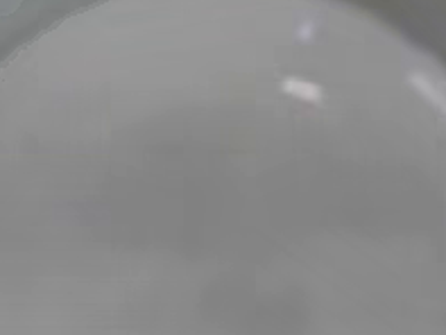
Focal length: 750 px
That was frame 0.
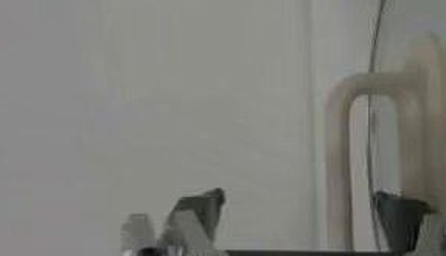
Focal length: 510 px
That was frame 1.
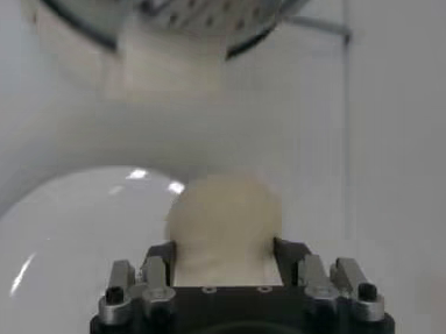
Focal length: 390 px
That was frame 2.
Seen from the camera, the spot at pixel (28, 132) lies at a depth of 424 millimeters.
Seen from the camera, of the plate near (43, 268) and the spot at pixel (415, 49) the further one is the spot at pixel (415, 49).
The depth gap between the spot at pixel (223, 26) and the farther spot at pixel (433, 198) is 108 millimeters.
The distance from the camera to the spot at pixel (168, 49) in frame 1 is 547 millimeters.
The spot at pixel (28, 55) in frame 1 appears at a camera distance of 552 millimeters.
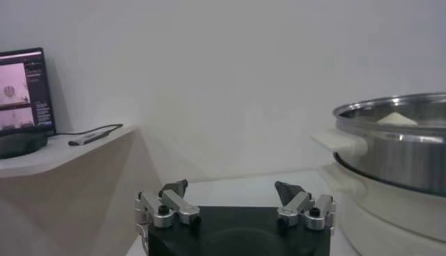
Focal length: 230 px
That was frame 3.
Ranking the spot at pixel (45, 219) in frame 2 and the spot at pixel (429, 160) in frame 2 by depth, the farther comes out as the spot at pixel (429, 160) in frame 2.
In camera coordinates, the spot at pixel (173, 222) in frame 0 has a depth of 353 millimeters.
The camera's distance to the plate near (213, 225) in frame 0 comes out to 358 millimeters.
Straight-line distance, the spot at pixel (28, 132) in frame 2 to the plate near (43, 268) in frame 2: 153 millimeters.
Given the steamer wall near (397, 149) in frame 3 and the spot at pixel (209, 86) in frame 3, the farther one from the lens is the spot at pixel (209, 86) in frame 3.
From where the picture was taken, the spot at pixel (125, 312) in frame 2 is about 143 millimeters away.
